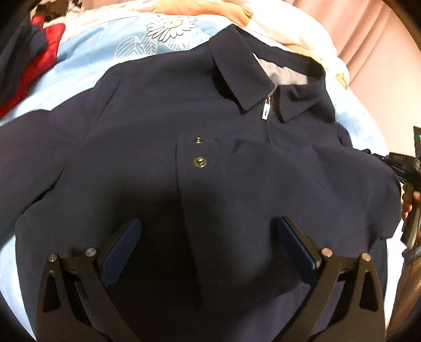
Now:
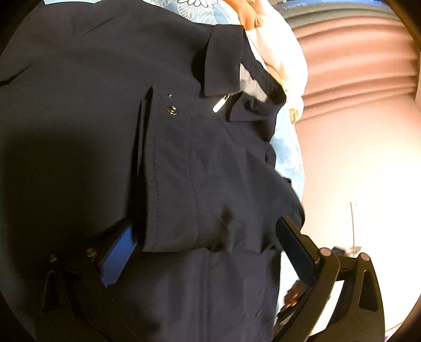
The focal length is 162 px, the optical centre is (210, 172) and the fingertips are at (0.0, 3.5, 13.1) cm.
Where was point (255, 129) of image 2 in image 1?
[315, 115]
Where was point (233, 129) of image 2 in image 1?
[293, 128]
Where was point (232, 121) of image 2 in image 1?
[287, 121]
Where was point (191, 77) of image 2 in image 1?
[222, 99]
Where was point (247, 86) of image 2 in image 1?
[281, 77]
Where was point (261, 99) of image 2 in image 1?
[302, 82]
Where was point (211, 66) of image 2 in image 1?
[233, 79]
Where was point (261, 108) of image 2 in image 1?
[307, 92]
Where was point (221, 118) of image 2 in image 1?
[275, 123]
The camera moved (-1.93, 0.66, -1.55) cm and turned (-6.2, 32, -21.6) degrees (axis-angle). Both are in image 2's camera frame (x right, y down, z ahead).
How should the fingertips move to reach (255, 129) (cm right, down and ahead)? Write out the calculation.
Match in image 1: (315, 115)
Lens distortion: too large to triangulate
Estimated depth ≈ 28.2 cm
Right of the camera ≈ 8.2 cm
Down from the camera ≈ -8.0 cm
Offset = (right, down, depth) - fingertips = (8.2, -8.0, 28.2) - (0.0, 3.5, 13.1) = (8.2, -11.5, 15.1) cm
Between the fingers? no
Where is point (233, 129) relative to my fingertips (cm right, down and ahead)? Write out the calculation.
Match in image 1: (293, 128)
Lens distortion: too large to triangulate
Estimated depth ≈ 23.8 cm
Right of the camera ≈ 3.5 cm
Down from the camera ≈ -6.6 cm
Offset = (right, down, depth) - fingertips = (3.5, -6.6, 23.8) - (0.0, 3.5, 13.1) = (3.5, -10.1, 10.7) cm
Between the fingers? no
